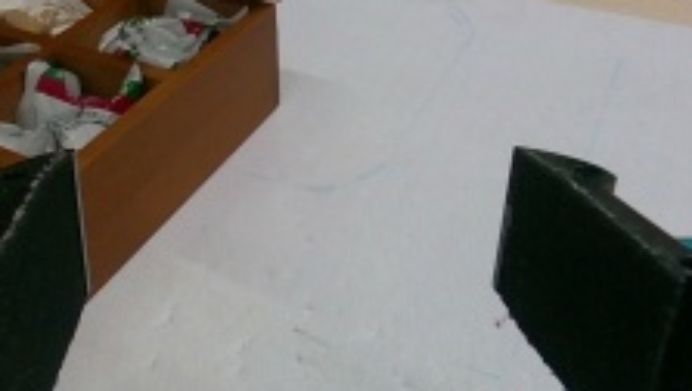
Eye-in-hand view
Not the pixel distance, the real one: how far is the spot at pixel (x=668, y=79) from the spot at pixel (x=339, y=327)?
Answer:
21.2 cm
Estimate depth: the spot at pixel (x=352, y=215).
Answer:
26.2 cm
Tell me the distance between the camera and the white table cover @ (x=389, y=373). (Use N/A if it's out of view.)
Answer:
20.9 cm
